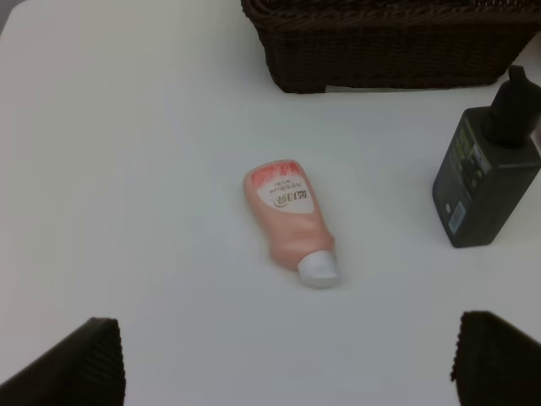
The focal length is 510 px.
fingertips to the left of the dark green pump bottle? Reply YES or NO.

YES.

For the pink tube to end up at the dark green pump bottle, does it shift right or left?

Right.

